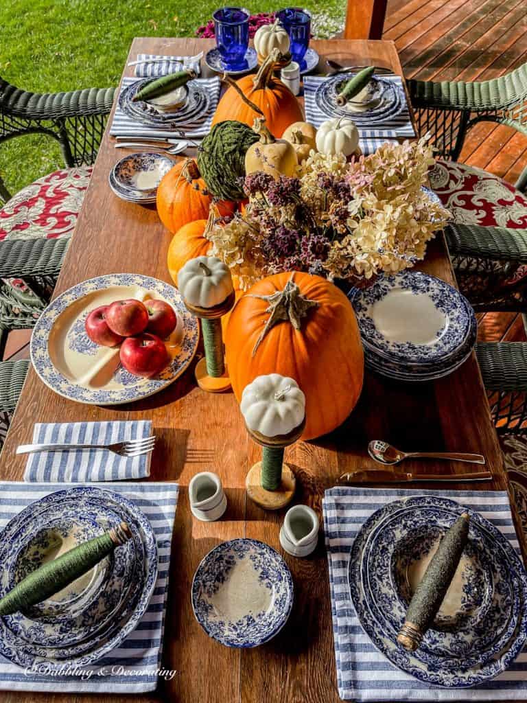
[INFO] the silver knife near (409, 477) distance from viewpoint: 4 feet
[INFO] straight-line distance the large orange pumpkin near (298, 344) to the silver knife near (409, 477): 1 foot
